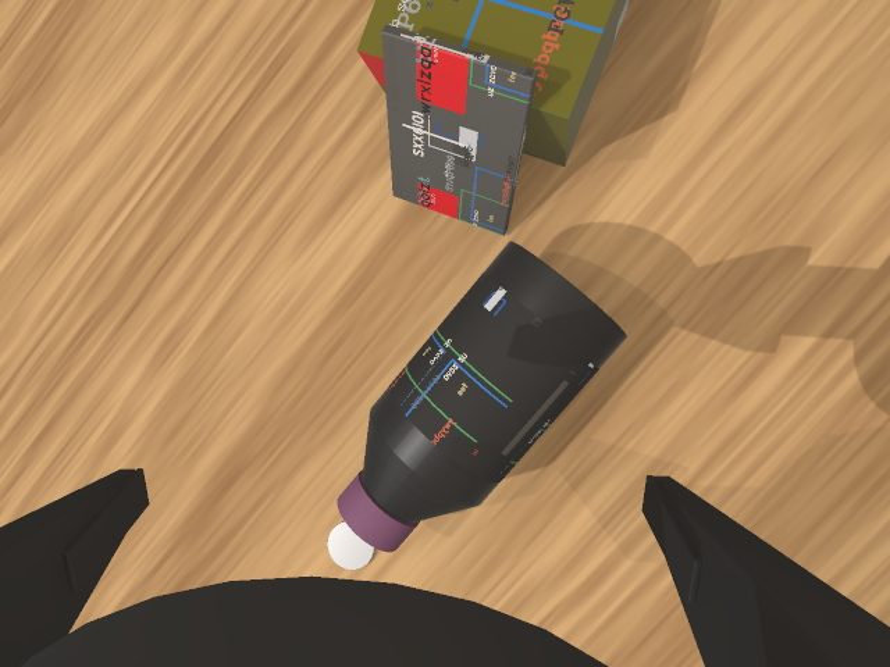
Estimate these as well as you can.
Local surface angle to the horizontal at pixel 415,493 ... 36 deg
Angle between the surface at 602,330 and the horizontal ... 43 deg
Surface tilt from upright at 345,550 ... 90 deg
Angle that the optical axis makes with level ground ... 80 deg
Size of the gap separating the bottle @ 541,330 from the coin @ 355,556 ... 0.02 m
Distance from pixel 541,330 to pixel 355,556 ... 0.14 m
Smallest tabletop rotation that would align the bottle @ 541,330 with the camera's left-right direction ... 50 deg
